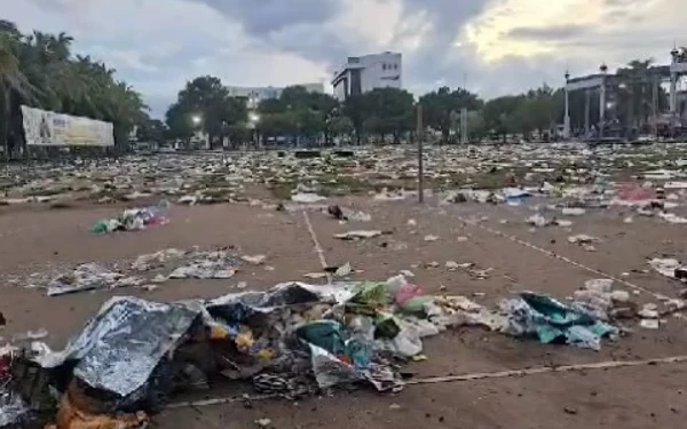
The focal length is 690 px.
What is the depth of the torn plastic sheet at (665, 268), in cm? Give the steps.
Opposite edges: (647, 262), (686, 270)
Actual span ≈ 37.9 cm
Span in pixels = √((686 - 647)² + (270 - 262)²) = 40 px
Distance = focal length · actual span / span in pixels = 690 · 37.9 / 40 = 653.8 cm
